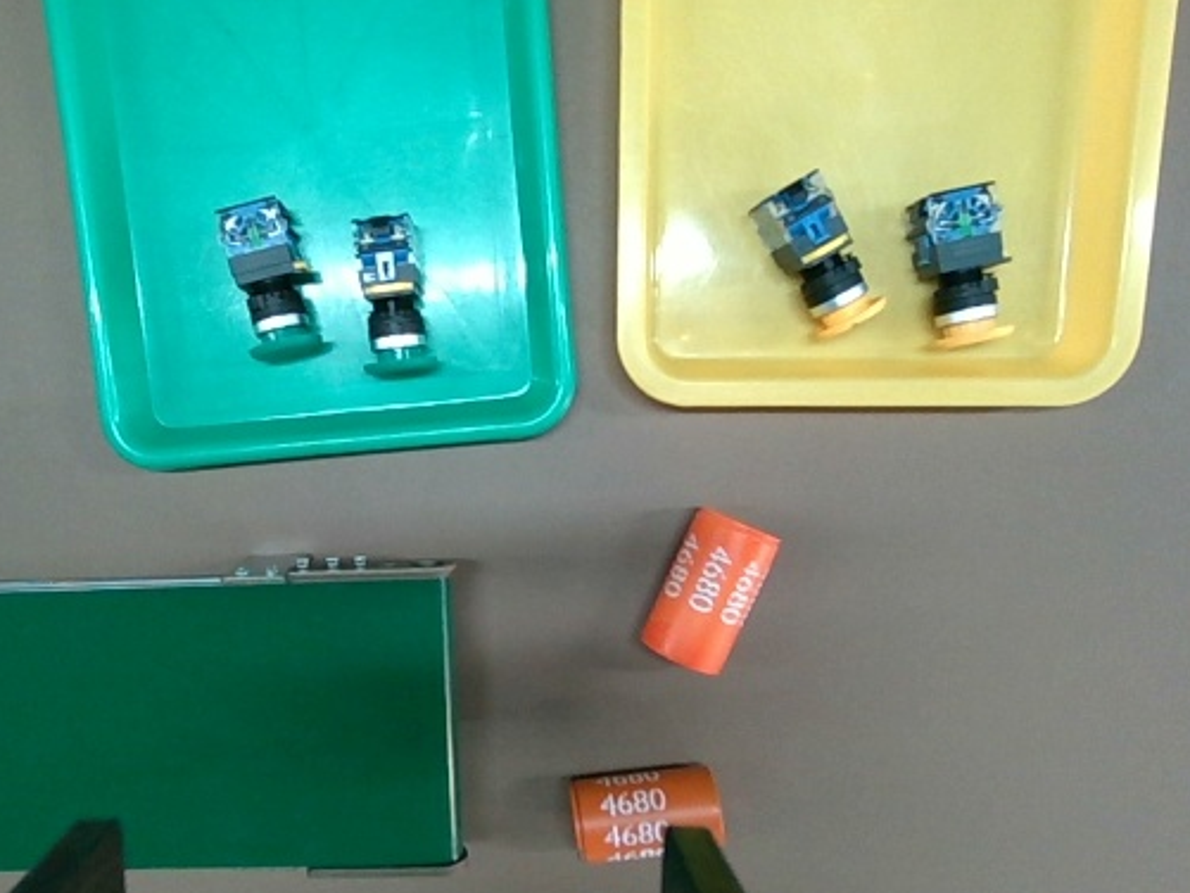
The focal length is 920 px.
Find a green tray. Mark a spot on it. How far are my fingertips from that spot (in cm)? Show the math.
Where the fingertips would meet: pixel (401, 849), depth ≈ 16.4 cm
Green tray: pixel (347, 81), depth ≈ 48.3 cm
Ahead = object depth − fingertip depth = 48.3 − 16.4 = 31.9 cm
Right of the fingertips ≈ -5.0 cm
Down from the fingertips ≈ -28.8 cm
Distance = √(ahead² + right² + down²) = √(31.9² + (-5.0)² + (-28.8)²) = 43.3 cm
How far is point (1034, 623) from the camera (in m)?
0.508
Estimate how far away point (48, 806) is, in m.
0.468
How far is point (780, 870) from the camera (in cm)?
53.5
